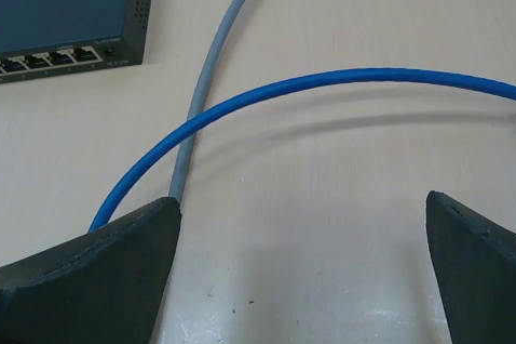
### how far ahead along the gripper direction is the black network switch near <60, 1>
14.0 centimetres

### For the black network switch near <60, 1>, what's the left/right correction for the gripper?
14.0 centimetres left

